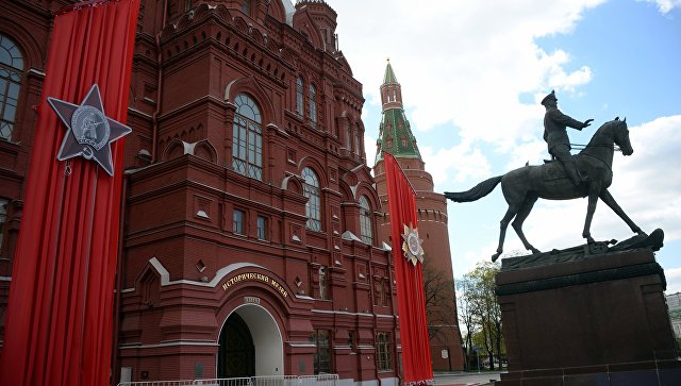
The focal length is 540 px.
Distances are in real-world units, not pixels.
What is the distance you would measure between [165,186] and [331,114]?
15910mm

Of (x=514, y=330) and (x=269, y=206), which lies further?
(x=269, y=206)

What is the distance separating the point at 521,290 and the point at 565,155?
11.5 feet

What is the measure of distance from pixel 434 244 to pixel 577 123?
174ft

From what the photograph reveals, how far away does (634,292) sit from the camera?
34.4 feet

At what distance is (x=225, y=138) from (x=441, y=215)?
49.3 meters

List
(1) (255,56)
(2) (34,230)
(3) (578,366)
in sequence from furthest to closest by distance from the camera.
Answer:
(1) (255,56) > (2) (34,230) > (3) (578,366)

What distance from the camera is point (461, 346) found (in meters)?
61.4

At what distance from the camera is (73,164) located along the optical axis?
1368cm

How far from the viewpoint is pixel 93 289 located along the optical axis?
1321 cm

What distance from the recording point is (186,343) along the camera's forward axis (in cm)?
1680

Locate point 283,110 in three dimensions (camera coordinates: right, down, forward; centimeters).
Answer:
(-273, -398, 2589)

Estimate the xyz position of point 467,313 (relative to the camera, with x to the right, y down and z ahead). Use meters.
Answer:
(14.73, 13.92, 62.50)

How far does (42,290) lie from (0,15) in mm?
11389

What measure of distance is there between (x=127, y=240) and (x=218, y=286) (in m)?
4.29

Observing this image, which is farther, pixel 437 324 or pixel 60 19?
pixel 437 324

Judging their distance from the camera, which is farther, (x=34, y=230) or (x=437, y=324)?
(x=437, y=324)

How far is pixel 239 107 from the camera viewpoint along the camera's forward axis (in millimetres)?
22922

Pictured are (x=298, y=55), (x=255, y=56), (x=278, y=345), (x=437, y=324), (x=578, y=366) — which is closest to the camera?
(x=578, y=366)

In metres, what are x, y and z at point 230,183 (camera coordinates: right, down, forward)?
(-4.22, -0.37, 20.70)

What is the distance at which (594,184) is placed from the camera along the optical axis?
489 inches

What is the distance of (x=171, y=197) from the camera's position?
62.8 ft

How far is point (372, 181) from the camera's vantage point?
35.5 meters
